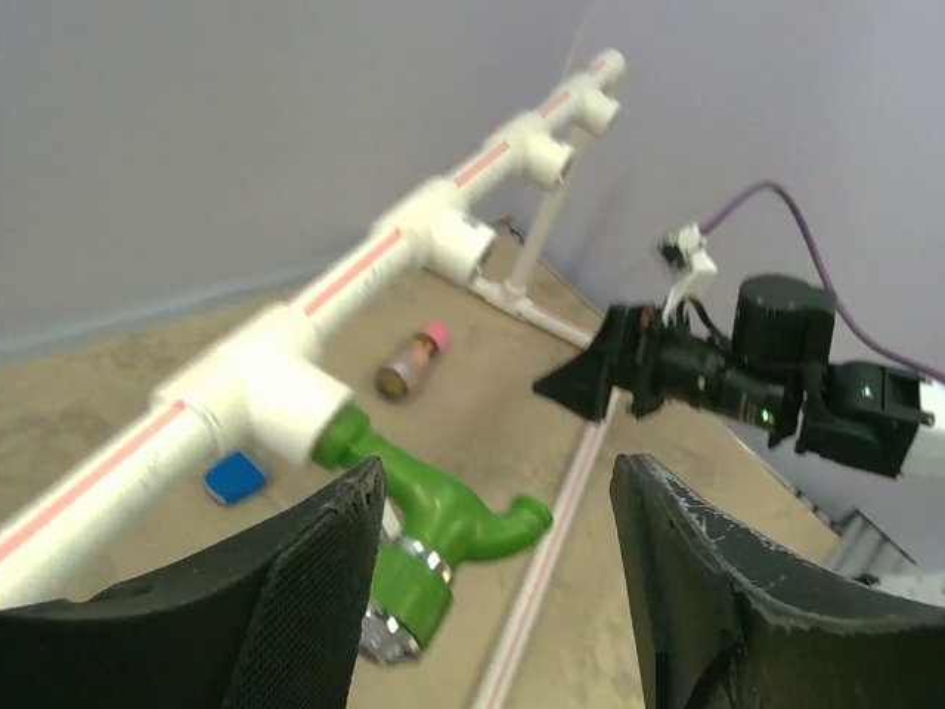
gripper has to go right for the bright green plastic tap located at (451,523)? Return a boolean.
False
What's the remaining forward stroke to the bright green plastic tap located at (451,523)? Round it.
The remaining forward travel before the fingers are even with the bright green plastic tap located at (451,523) is 4 cm.
